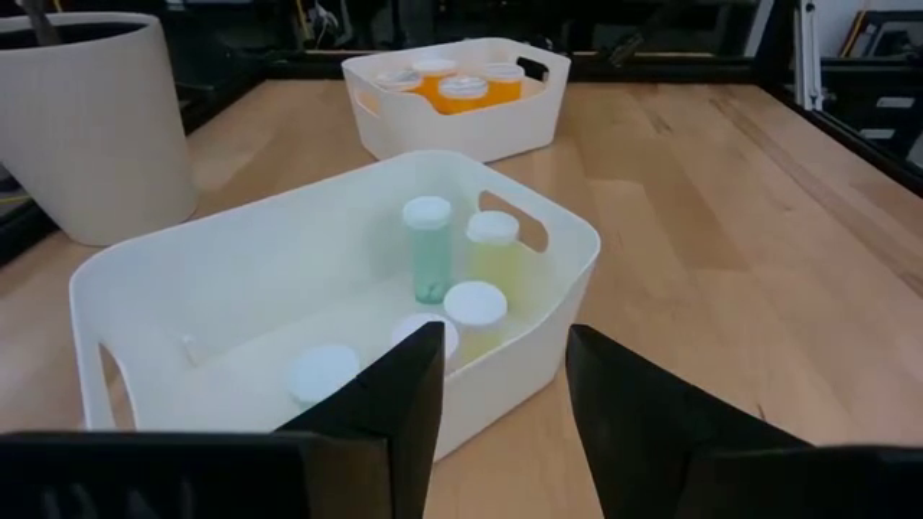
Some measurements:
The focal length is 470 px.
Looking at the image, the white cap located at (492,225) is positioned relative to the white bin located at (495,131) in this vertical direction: down.
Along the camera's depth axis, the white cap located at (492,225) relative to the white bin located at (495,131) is closer.
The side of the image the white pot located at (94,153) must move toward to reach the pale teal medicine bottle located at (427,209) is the right.
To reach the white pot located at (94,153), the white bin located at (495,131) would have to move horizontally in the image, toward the left.
